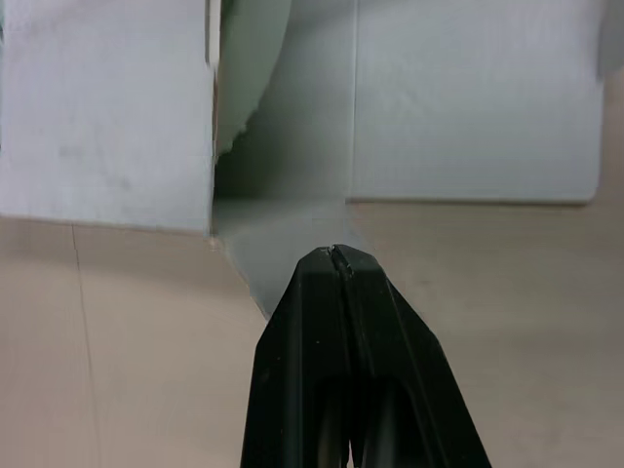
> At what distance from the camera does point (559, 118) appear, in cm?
12.1 centimeters.
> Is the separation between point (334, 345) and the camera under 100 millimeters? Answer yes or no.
yes
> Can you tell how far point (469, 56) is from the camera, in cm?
Close to 13.3 centimeters.
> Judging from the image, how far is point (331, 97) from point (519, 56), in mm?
69 millimeters
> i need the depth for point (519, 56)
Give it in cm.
Somewhere near 12.6 centimeters.
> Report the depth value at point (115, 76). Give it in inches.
It's about 3.7 inches away.
